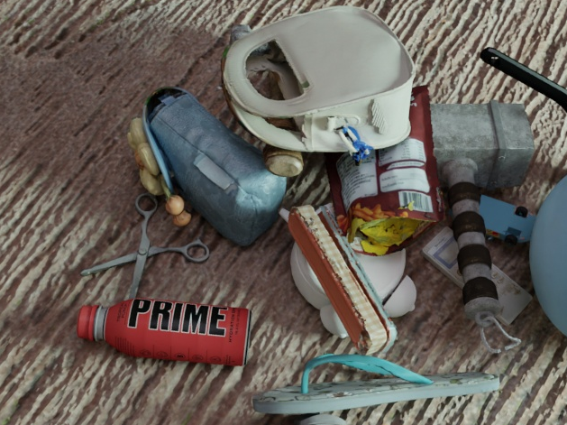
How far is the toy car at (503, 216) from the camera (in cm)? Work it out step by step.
Edge pixels: (479, 208), (533, 227)
Actual size across the view ≈ 7.0 cm
Size in pixels = √((533 - 479)² + (227 - 208)²) = 57 px
Focal length ≈ 830 px
Distance = focal length · actual size / size in pixels = 830 · 7.0 / 57 = 101.9 cm
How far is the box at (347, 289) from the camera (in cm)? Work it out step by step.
Edge pixels: (300, 206), (383, 351)
Actual size across the view ≈ 17.0 cm
Size in pixels = √((383 - 300)² + (351 - 206)²) = 167 px
Distance = focal length · actual size / size in pixels = 830 · 17.0 / 167 = 84.5 cm
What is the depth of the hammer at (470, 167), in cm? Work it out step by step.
Edge pixels: (477, 103), (500, 352)
Actual size across the view ≈ 28.6 cm
Size in pixels = √((500 - 477)² + (352 - 103)²) = 250 px
Distance = focal length · actual size / size in pixels = 830 · 28.6 / 250 = 95.0 cm
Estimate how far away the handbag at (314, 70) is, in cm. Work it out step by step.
Edge pixels: (222, 81), (413, 81)
Actual size across the view ≈ 21.0 cm
Size in pixels = 413 - 222 = 191 px
Distance = focal length · actual size / size in pixels = 830 · 21.0 / 191 = 91.3 cm
